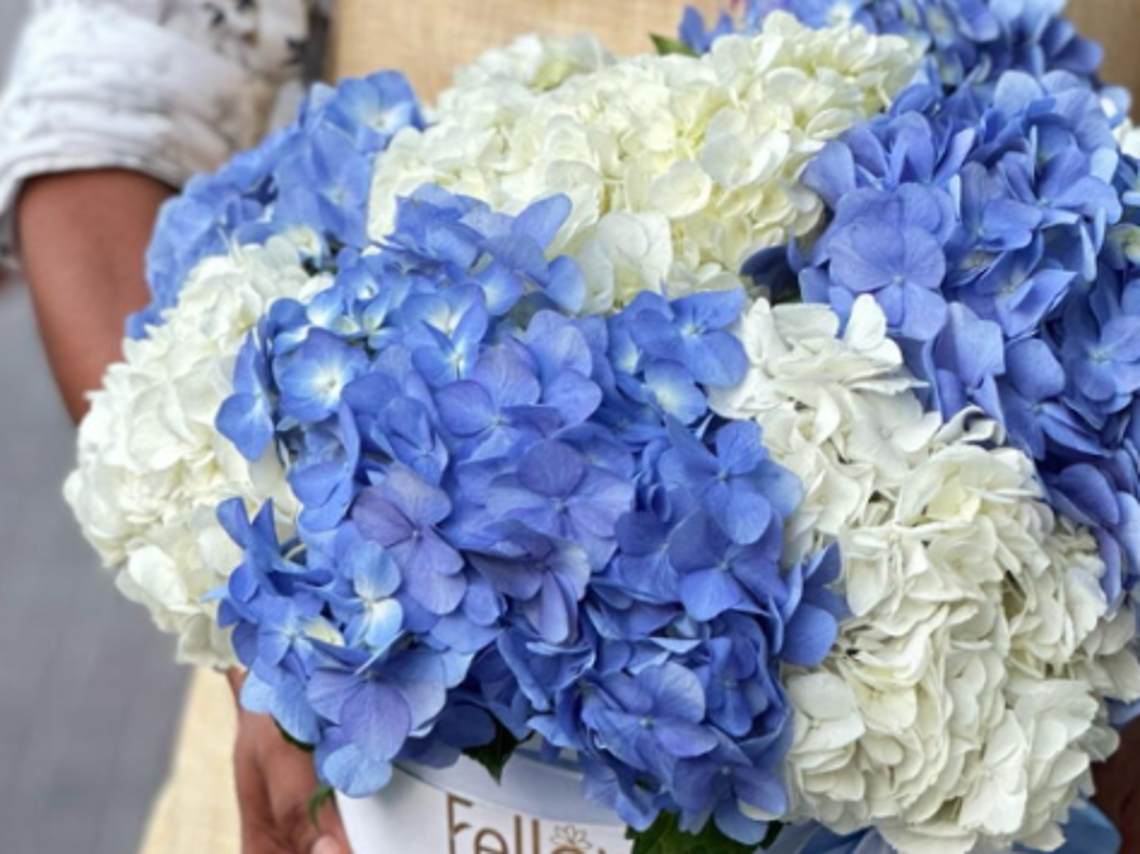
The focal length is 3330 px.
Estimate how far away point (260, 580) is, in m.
1.012
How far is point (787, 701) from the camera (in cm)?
99.7
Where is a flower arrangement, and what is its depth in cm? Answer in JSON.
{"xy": [722, 419], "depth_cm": 100.4}
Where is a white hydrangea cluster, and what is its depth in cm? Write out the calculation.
Pixel: (931, 605)
Endpoints: (821, 306), (1028, 845)
Size in the image = √((1028 − 821)² + (845 − 306)²) = 577 px
Real size ≈ 17.4 cm
Distance from the camera = focal length × real size ÷ size in the image = 3330 × 17.4 ÷ 577 = 100.4 cm
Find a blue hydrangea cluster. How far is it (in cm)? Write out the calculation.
Pixel: (518, 525)
Endpoints: (277, 304), (782, 790)
Size in the image = √((782 − 277)² + (790 − 304)²) = 701 px
Real size ≈ 20.9 cm
Distance from the camera = focal length × real size ÷ size in the image = 3330 × 20.9 ÷ 701 = 99.3 cm
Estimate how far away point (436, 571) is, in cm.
98.5
